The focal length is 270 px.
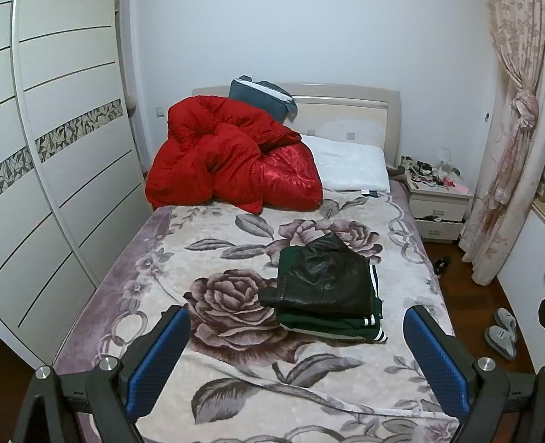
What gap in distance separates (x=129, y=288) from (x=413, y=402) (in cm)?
108.5

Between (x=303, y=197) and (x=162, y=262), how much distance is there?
0.718 m

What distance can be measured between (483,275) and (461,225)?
410 mm

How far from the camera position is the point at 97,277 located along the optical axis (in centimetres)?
153.5

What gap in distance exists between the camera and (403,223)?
1.218 metres

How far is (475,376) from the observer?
63 mm

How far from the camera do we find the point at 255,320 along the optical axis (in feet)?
2.771

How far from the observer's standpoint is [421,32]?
3.988ft

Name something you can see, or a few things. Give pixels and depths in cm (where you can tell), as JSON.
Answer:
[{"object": "folded black leather jacket", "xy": [319, 277], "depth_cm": 73.0}, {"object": "white pillow", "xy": [352, 166], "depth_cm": 152.7}, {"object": "grey-blue cushion", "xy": [261, 97], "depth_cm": 151.0}, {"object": "crumpled red quilt", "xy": [228, 165], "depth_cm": 129.7}, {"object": "tall white sliding-door wardrobe", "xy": [53, 143]}]

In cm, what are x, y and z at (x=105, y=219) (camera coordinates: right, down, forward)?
(-115.5, -2.3, 161.6)

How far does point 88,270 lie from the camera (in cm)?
145.1

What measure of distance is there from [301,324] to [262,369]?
0.571 ft

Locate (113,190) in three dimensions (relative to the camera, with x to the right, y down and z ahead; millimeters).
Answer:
(-1134, -228, 1676)

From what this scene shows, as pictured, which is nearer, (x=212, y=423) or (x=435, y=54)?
(x=212, y=423)

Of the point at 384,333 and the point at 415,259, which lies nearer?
the point at 384,333

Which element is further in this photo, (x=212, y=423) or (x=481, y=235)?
(x=481, y=235)

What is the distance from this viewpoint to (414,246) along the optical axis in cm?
108.0

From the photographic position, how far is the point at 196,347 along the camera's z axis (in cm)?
74.8
